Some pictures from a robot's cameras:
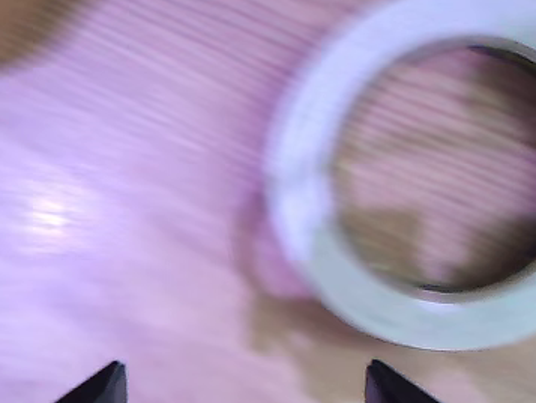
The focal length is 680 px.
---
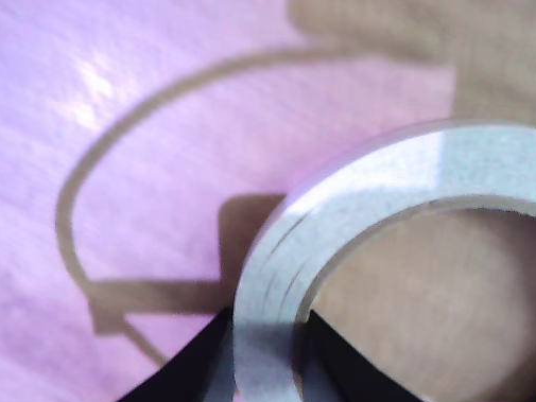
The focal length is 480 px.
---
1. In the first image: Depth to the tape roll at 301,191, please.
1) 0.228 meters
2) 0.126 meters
1) 0.228 meters
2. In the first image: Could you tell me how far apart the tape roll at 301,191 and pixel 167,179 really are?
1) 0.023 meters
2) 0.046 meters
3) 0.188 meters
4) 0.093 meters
2) 0.046 meters
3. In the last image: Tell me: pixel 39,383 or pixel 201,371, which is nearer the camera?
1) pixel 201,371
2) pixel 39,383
1) pixel 201,371
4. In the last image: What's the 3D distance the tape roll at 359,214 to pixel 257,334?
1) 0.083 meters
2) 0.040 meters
2) 0.040 meters
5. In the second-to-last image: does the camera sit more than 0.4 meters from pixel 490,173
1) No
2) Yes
1) No
